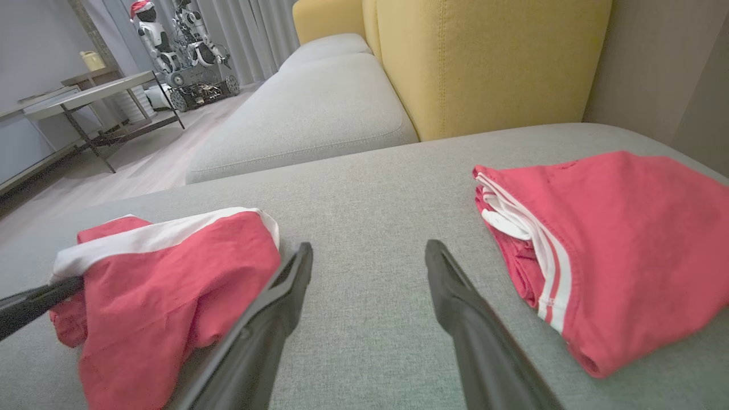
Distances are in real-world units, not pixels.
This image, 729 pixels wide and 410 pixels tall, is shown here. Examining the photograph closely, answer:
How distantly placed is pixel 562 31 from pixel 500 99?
13.1 centimetres

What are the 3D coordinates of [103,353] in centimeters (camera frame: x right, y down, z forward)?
(-16.7, 8.1, 17.3)

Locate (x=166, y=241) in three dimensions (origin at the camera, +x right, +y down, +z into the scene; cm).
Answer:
(-15.9, 1.1, 22.3)

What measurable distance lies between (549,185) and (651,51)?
0.38 meters

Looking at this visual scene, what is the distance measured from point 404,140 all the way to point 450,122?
11.5cm

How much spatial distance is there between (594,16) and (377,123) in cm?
40.9

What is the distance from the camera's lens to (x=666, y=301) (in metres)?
0.16

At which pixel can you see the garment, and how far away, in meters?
[171,274], 0.197 meters

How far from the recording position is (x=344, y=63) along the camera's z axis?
116.8cm

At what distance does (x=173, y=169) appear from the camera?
1623 millimetres

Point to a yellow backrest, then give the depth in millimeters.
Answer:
(490,56), 458 millimeters

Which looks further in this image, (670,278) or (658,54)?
(658,54)

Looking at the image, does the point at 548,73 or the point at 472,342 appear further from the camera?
the point at 548,73

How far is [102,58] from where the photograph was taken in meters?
2.43

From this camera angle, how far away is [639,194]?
21.5 cm

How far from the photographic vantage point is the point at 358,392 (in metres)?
0.18

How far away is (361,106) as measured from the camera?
2.257ft

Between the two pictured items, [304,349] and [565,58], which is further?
[565,58]

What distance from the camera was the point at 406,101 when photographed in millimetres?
744
